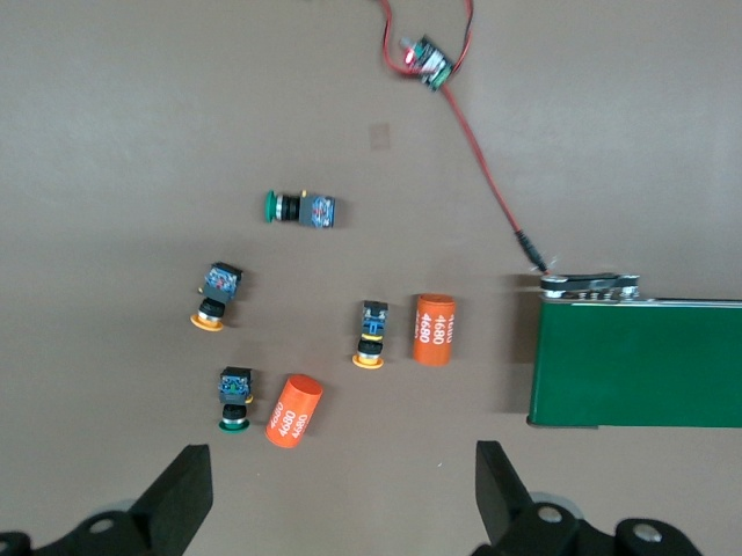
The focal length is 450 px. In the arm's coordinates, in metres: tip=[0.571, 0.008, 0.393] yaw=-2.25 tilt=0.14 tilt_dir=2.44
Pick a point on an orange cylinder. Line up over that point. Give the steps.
Orange cylinder: at (303, 390)
Where the gripper would land: (367, 260)
Error right in the image ≈ -0.080 m
Error up in the image ≈ -0.154 m
Image right, in the arm's axes = (cos(yaw), sin(yaw)) = (cos(-2.25), sin(-2.25)) = (-0.628, -0.778)
Image up, in the arm's axes = (-sin(yaw), cos(yaw)) = (0.778, -0.628)
Move = error right × image right + error up × image up = -0.080 × (-0.628, -0.778) + (-0.154) × (0.778, -0.628) = (-0.070, 0.159) m
New position = tip + move = (0.571, 0.008) + (-0.070, 0.159) = (0.501, 0.167) m
Distance to move = √((-0.070)² + 0.159²) = 0.174 m
Lined up before the move (within 0.02 m)? 0.174 ≥ 0.02, so no
